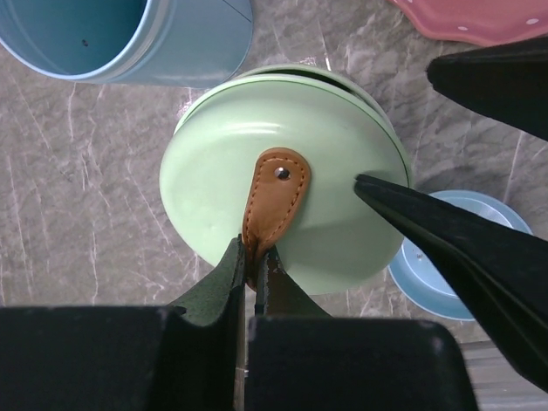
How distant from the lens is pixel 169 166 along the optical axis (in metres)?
0.135

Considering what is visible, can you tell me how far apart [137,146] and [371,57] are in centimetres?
23.9

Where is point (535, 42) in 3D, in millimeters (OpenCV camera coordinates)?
(66, -41, 86)

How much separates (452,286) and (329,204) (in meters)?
0.048

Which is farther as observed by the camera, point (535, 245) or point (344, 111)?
point (344, 111)

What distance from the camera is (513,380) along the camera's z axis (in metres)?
0.329

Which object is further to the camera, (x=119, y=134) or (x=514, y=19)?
(x=119, y=134)

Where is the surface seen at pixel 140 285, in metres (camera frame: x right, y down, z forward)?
(-0.158, 0.095, 0.402)

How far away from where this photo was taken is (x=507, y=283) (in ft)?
0.217

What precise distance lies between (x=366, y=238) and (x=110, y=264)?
359mm

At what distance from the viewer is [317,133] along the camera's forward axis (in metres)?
0.112

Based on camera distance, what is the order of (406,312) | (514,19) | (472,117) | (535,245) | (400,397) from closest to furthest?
(400,397)
(535,245)
(514,19)
(472,117)
(406,312)

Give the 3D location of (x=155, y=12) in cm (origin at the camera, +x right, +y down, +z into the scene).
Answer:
(-5.6, -9.1, 16.0)

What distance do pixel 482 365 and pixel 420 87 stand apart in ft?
0.885

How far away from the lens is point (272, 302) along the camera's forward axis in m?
0.081

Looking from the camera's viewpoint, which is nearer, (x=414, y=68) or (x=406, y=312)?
(x=414, y=68)

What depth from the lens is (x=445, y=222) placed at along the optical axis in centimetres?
8.1

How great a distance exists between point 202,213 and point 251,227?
2.5 cm

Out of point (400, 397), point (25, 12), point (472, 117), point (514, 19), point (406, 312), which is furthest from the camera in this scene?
point (406, 312)

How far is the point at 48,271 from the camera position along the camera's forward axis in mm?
429

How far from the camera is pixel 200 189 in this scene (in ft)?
0.446

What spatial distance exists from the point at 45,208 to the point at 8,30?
10.70 inches

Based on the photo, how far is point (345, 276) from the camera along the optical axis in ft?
0.500
